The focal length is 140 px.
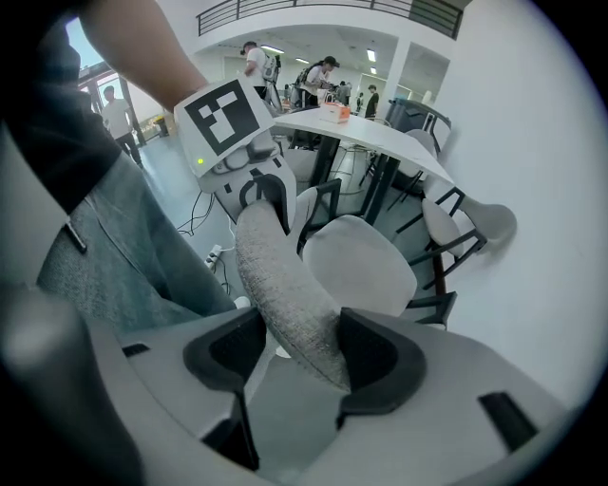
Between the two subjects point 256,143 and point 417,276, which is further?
point 417,276

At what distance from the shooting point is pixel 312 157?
923 millimetres

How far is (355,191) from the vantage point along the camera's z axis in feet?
5.08

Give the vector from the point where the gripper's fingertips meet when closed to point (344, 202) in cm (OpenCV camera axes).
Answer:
(39.4, -44.2, 132.3)

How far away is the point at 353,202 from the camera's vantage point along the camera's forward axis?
4.751 ft

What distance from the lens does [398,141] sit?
502 mm

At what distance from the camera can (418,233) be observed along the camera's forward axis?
1341 millimetres

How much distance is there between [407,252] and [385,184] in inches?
35.63

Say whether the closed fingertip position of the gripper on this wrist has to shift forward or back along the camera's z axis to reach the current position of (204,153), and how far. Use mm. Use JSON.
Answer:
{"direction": "back", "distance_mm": 19}

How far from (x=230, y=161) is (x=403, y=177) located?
2.10 m

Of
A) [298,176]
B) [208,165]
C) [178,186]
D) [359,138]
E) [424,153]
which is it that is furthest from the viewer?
[178,186]

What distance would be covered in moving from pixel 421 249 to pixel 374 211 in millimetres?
990

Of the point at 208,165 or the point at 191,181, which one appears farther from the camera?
the point at 191,181

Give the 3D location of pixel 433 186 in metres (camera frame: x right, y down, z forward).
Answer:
(1.639, -0.695, 1.426)

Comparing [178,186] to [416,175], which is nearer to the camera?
[416,175]

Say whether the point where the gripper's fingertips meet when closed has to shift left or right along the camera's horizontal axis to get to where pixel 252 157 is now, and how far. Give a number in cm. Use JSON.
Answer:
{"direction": "left", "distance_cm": 4.8}

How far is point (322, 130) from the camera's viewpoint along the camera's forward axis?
1.331ft

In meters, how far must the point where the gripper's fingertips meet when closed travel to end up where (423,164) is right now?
0.57

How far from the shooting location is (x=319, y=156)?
0.63 metres

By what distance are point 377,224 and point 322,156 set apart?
0.96 m

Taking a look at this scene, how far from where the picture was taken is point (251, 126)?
98 mm

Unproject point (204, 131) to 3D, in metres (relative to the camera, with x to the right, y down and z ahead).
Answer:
(-0.077, -0.082, 0.078)

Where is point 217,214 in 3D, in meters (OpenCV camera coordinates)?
(-0.834, -0.242, 1.188)

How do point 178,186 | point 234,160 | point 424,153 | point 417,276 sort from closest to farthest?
point 234,160 < point 424,153 < point 417,276 < point 178,186

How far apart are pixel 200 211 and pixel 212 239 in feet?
1.33

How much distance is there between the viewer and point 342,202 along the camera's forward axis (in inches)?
56.18

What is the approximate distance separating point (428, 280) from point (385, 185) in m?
1.07
